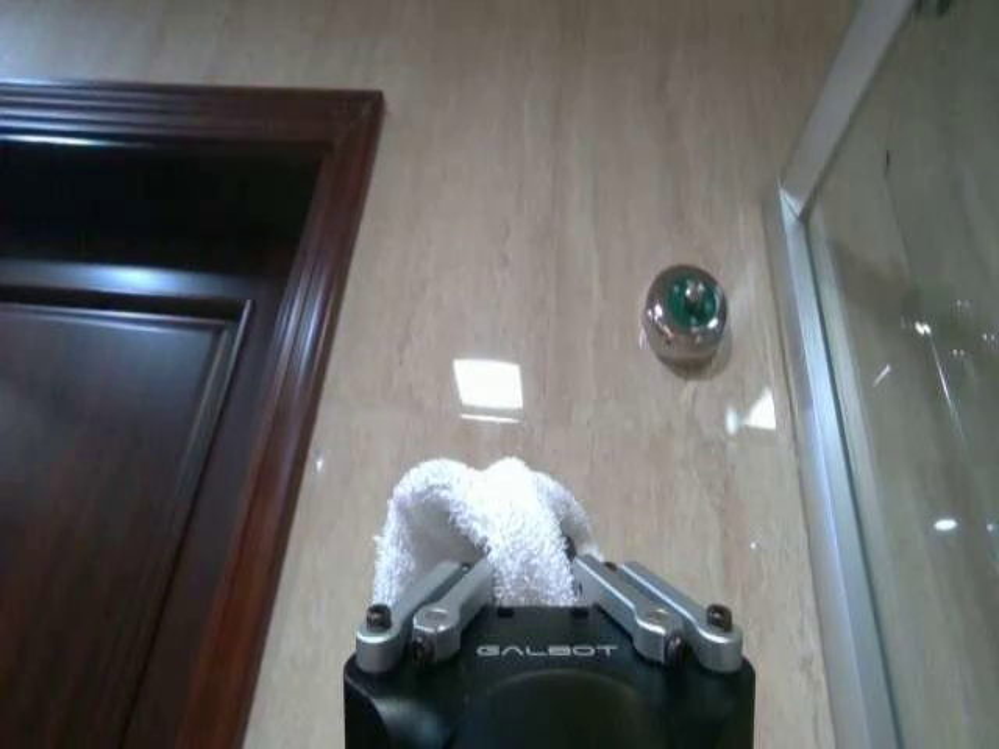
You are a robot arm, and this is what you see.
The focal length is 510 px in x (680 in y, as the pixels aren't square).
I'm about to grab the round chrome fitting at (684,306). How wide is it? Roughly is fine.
0.09 m
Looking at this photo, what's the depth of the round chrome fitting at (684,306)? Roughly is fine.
0.57 m
